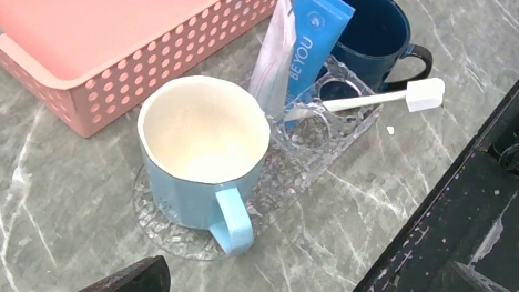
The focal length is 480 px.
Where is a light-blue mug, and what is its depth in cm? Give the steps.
Position in the image: (202, 119)
Opposite edges: (188, 226), (212, 77)
Size in pixels = √((212 - 188)² + (226 - 77)²) = 151 px
Physical size ≈ 10.9 cm
Distance = focal length × physical size / size in pixels = 480 × 10.9 / 151 = 34.6 cm
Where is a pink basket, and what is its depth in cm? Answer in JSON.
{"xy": [98, 19], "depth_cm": 45.9}
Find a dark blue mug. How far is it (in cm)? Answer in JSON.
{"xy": [385, 21], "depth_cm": 46.8}
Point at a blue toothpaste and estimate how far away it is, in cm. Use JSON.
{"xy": [323, 13], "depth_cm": 34.4}
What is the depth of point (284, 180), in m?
0.44
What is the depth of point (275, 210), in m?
0.43
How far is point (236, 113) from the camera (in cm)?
33.9
